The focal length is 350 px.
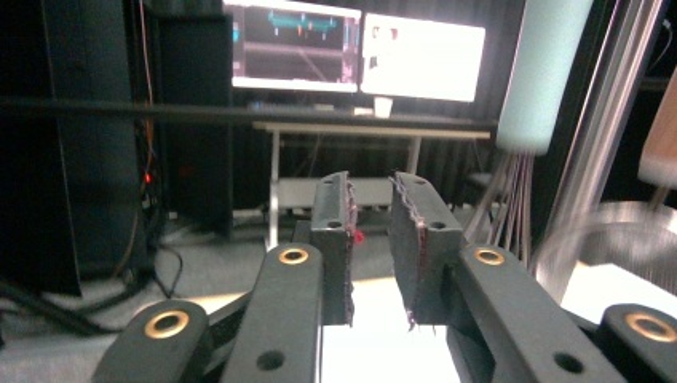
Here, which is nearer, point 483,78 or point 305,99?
point 305,99

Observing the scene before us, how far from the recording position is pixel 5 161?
978 mm

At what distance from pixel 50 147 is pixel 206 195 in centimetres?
74.7

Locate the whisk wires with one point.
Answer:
[510, 200]

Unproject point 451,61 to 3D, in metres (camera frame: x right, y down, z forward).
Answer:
(0.539, -0.627, 1.656)

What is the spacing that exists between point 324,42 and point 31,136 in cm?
110.8

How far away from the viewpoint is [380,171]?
81.19 inches

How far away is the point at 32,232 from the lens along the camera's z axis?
107.2 centimetres

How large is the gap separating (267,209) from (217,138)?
1.936ft

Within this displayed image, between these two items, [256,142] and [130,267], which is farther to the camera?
[256,142]

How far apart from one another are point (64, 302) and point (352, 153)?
1448 mm

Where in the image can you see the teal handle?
(543, 71)

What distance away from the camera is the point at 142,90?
164.4 cm

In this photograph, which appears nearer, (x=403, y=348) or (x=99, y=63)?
(x=403, y=348)

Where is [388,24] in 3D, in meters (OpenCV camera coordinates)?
(0.227, -0.758, 1.564)

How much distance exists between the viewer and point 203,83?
1.553 m

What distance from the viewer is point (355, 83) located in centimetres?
163.0

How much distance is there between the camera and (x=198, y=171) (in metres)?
1.700

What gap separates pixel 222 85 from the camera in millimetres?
1492
